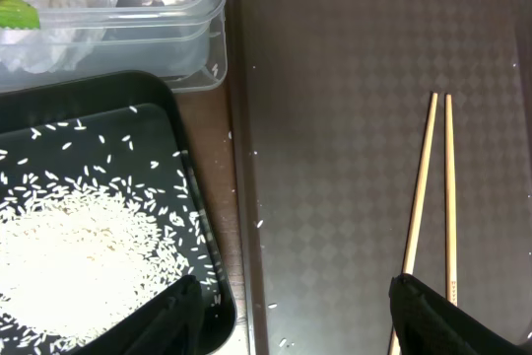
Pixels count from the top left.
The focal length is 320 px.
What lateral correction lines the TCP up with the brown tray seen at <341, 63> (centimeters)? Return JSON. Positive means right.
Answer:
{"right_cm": 4}
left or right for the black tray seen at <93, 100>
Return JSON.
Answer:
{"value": "left"}
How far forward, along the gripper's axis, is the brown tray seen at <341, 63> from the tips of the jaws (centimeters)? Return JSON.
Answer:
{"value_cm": 22}
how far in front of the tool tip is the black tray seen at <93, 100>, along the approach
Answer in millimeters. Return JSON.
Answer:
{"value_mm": 143}
